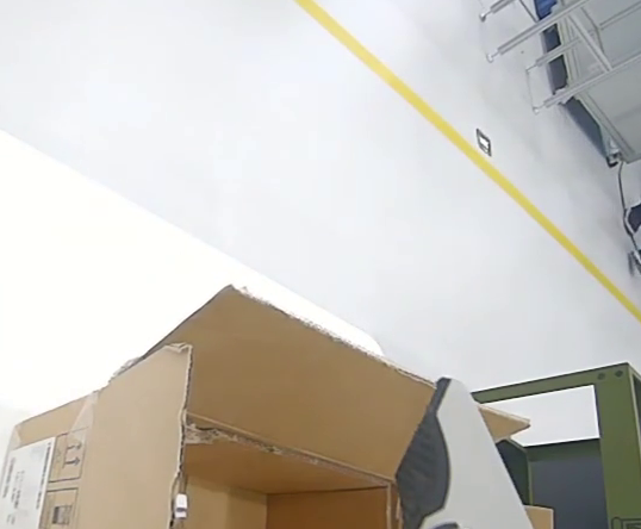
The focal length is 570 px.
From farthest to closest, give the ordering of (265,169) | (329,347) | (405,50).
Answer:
1. (405,50)
2. (265,169)
3. (329,347)

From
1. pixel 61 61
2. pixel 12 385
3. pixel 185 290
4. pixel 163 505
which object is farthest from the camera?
pixel 61 61

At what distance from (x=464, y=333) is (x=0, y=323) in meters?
2.16

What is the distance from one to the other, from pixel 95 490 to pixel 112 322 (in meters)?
0.29

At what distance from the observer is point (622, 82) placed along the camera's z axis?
4063mm

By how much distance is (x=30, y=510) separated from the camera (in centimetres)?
33.3

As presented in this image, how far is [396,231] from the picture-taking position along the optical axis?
7.514 ft

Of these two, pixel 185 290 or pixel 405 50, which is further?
pixel 405 50

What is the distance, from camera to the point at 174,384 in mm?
240

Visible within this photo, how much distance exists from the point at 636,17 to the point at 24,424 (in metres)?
4.11

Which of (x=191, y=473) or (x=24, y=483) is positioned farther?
(x=191, y=473)

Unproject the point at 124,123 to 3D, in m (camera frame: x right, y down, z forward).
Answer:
(-0.490, -0.370, 1.452)

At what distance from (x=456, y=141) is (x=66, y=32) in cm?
196.2

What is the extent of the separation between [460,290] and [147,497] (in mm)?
2383

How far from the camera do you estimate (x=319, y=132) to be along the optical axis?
6.989ft

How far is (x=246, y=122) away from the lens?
72.43 inches

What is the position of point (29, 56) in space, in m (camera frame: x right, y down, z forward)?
(-0.670, -0.505, 1.288)

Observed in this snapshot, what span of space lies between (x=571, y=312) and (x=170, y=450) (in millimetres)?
3400

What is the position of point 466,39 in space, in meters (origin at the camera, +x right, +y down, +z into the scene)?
(0.723, -1.151, 3.462)

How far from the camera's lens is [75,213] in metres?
0.54

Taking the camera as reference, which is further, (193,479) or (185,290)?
(185,290)

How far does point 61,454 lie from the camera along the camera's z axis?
0.33 meters

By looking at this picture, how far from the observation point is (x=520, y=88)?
382.4 centimetres
